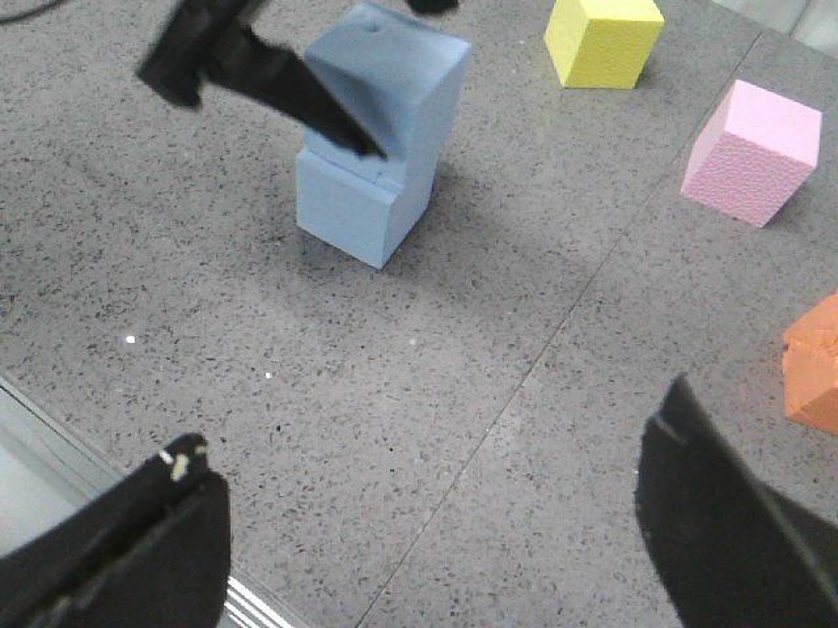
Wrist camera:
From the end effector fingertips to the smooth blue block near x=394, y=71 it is 0.23 m.
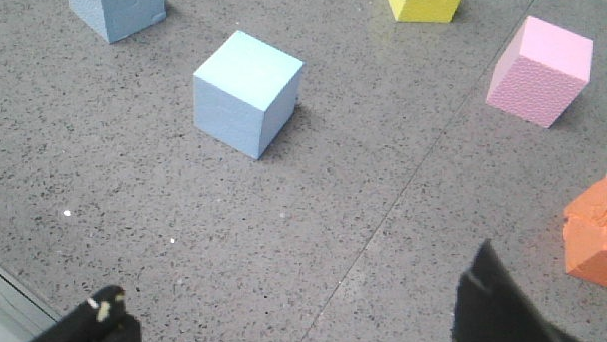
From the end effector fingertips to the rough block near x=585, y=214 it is 0.34 m.
